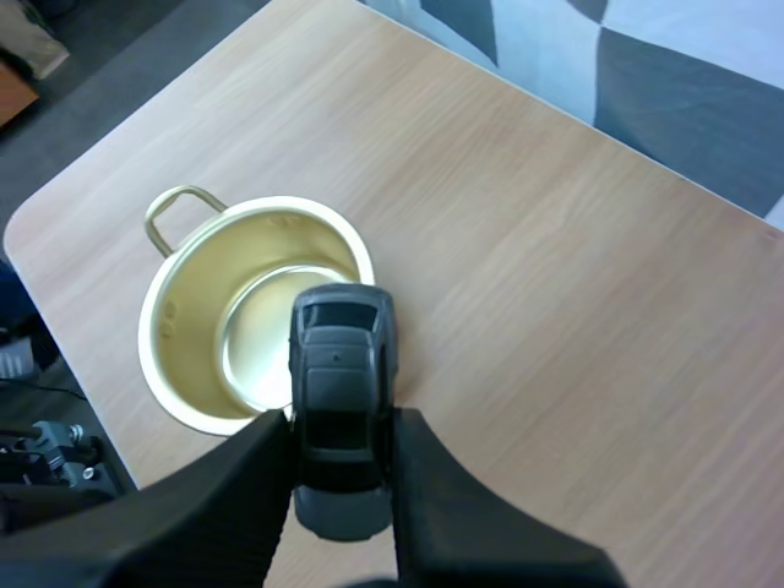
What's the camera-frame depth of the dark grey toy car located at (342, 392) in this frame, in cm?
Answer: 10.4
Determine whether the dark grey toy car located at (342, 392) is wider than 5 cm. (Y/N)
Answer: N.
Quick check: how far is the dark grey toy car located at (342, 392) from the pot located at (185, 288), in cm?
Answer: 28.7
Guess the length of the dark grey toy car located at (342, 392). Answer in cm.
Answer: 6.1
